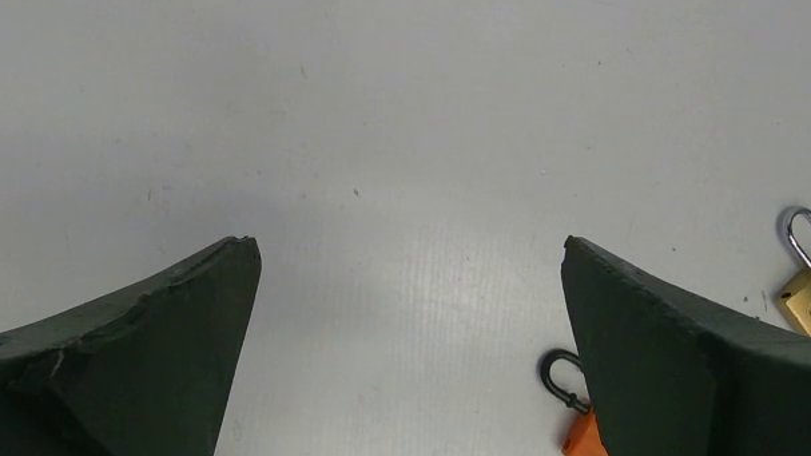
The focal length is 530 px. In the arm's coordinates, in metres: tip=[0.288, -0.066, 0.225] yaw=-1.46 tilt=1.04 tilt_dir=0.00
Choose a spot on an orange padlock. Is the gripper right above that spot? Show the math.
Orange padlock: at (583, 440)
Going straight down, the gripper lands at: (351, 257)
Offset right in the picture ≈ 0.154 m
Offset up in the picture ≈ -0.119 m
Picture right, in the arm's axes = (cos(yaw), sin(yaw)) = (cos(-1.46), sin(-1.46)) = (0.111, -0.994)
Picture up, in the arm's axes = (-sin(yaw), cos(yaw)) = (0.994, 0.111)
Move = offset right · picture right + offset up · picture up = 0.154 · (0.111, -0.994) + (-0.119) · (0.994, 0.111) = (-0.101, -0.166) m
Target = tip + move = (0.288, -0.066) + (-0.101, -0.166) = (0.187, -0.232) m
Distance to move = √((-0.101)² + (-0.166)²) = 0.194 m
Lined up (within 0.02 m)? 0.194 ≥ 0.02, so no
